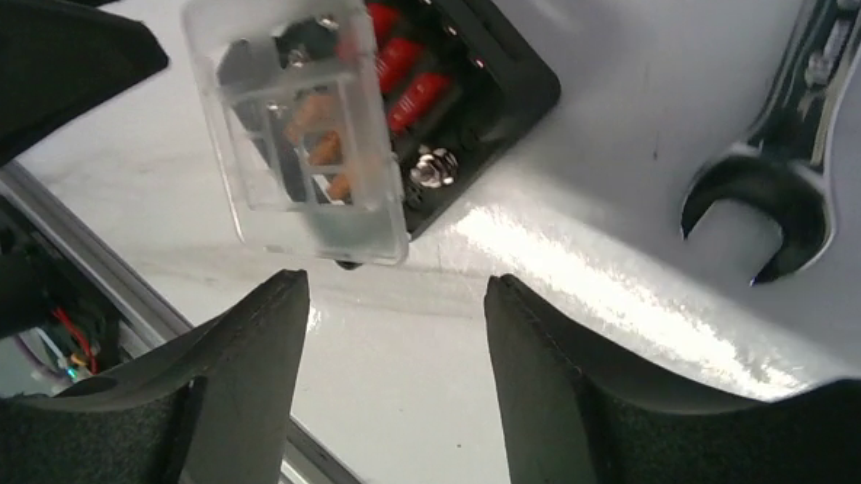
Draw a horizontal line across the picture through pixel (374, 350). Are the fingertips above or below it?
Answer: In the picture, the fingertips are above pixel (374, 350).
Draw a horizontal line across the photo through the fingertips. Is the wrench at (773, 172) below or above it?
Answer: The wrench at (773, 172) appears above the fingertips in the photo.
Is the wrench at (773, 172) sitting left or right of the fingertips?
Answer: Easy: right.
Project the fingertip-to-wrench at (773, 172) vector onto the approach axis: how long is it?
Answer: 1.2 cm from the fingertips.
